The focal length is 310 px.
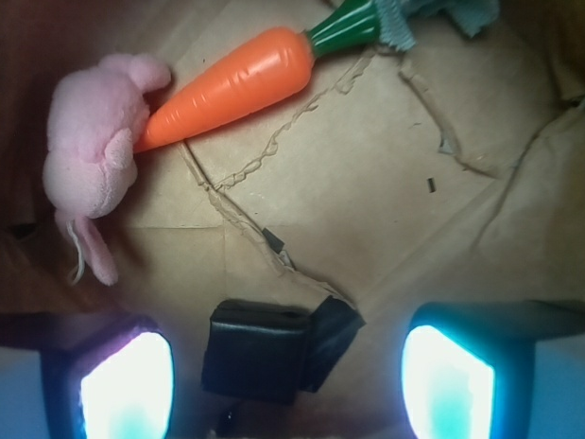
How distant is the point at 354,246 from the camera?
0.160 meters

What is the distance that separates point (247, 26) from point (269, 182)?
74 mm

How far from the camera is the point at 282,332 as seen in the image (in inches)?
5.57

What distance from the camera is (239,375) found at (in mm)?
144

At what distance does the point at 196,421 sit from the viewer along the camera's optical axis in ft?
0.577

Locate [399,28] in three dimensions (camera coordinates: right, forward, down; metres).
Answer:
(0.044, 0.127, -0.079)

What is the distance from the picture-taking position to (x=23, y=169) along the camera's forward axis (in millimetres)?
126

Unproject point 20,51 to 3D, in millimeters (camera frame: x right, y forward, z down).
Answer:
(-106, 106, -66)

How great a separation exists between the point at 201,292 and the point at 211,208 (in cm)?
4.6

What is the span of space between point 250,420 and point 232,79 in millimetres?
180

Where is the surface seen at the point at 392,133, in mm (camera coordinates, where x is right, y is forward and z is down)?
(49, 152, -41)

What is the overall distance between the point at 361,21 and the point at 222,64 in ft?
0.198

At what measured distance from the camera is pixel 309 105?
0.151m

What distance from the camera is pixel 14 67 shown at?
0.106 meters

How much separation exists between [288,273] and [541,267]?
0.381 feet

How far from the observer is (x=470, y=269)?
15.1 centimetres

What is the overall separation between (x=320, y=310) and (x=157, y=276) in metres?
0.090

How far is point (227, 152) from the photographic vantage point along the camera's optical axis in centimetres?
15.5

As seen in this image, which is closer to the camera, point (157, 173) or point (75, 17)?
point (75, 17)
